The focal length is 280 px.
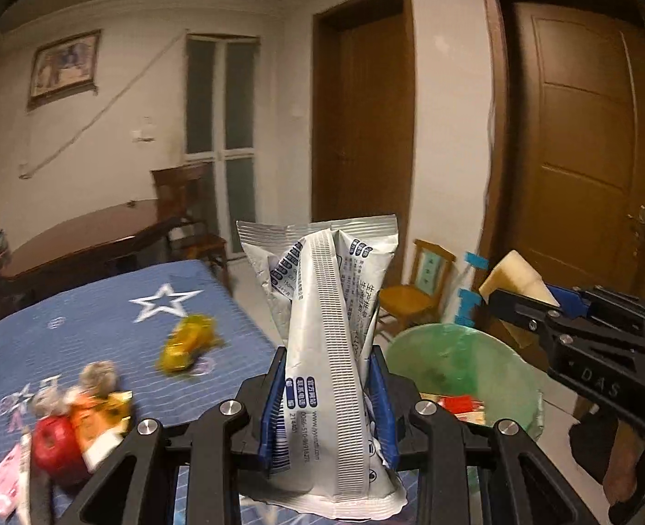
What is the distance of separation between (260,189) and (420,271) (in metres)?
1.604

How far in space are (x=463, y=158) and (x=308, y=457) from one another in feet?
4.363

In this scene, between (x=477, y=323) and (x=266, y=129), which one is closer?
(x=477, y=323)

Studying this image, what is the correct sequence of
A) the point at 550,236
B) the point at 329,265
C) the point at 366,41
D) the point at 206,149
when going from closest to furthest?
the point at 329,265
the point at 550,236
the point at 366,41
the point at 206,149

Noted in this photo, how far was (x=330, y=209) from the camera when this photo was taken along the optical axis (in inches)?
84.75

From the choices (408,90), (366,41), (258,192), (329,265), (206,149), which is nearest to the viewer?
(329,265)

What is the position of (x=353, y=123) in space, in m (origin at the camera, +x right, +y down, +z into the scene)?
(0.210, -0.979, 1.807)

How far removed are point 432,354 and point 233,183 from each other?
2.239m

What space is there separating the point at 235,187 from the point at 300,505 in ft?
8.084

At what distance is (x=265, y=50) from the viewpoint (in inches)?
75.49

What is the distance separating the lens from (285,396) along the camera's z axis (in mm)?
82

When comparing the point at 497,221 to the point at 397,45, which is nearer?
the point at 497,221

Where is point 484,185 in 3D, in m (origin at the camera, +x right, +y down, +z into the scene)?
(0.706, -0.348, 1.061)

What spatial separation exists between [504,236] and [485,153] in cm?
46.0

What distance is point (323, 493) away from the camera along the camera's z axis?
6.8cm

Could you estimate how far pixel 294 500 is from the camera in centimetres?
6.7

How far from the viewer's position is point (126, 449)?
0.049m

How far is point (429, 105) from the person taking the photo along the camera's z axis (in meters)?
1.152

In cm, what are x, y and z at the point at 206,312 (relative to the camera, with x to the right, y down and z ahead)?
(-20.1, 8.5, 45.3)

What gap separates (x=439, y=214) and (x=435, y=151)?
314 millimetres

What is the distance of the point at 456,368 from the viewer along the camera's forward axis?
1.402 feet

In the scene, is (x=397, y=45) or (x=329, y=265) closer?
(x=329, y=265)

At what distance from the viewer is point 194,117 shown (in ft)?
6.072
